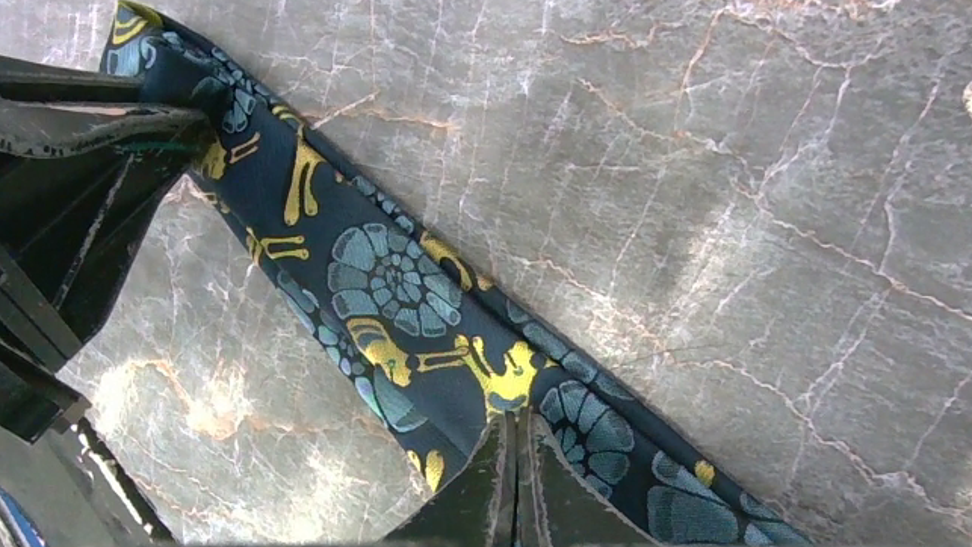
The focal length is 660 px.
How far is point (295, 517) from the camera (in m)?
0.201
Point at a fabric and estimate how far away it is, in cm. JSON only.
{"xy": [442, 351], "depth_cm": 16.3}
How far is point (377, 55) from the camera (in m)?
0.181
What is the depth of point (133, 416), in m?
0.246
